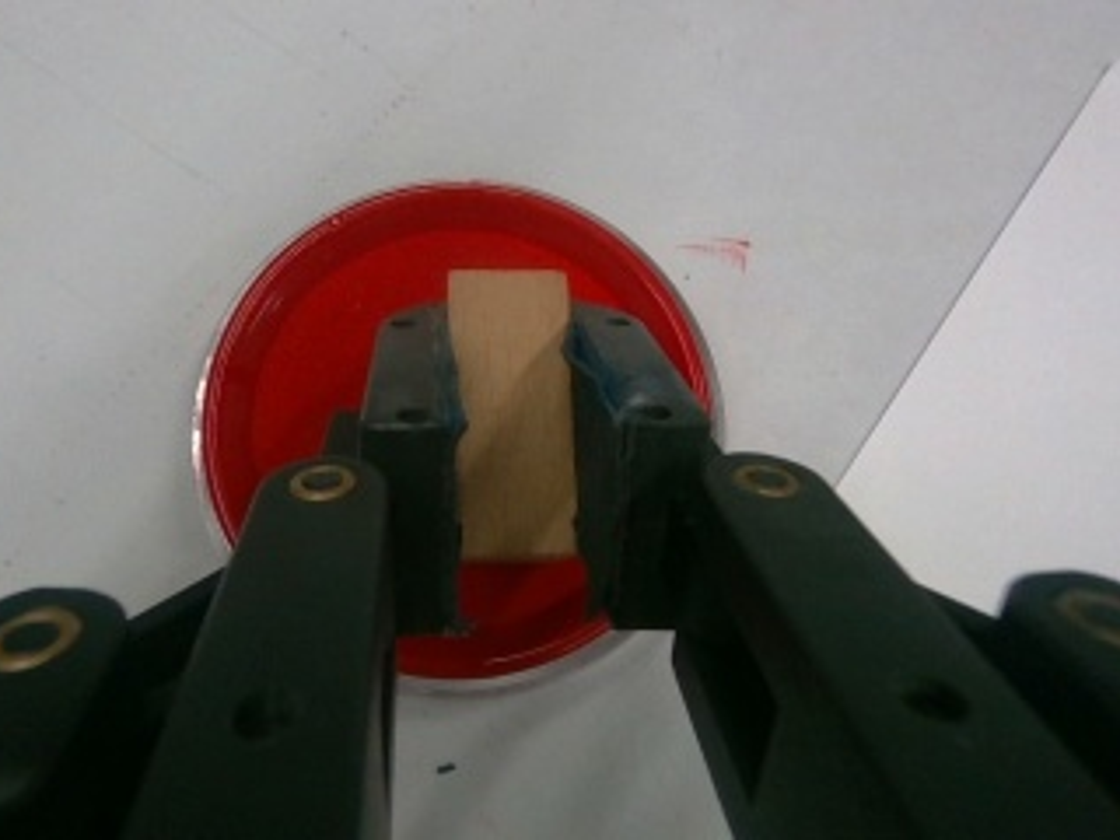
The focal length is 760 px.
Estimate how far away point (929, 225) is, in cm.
13.5
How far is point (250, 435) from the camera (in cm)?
11.2
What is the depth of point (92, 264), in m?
0.13
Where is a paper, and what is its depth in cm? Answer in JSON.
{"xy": [1030, 470], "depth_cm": 12.5}
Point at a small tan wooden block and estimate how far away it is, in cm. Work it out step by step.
Location: (509, 306)
Endpoints: (507, 272), (517, 559)
Apparent span = √((517 − 507)² + (559 − 272)²) = 287 px
Physical span ≈ 3.4 cm
Distance = focal length × physical span / apparent span = 760 × 3.4 / 287 = 9.0 cm
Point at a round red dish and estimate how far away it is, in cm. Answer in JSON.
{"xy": [365, 267], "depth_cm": 12.0}
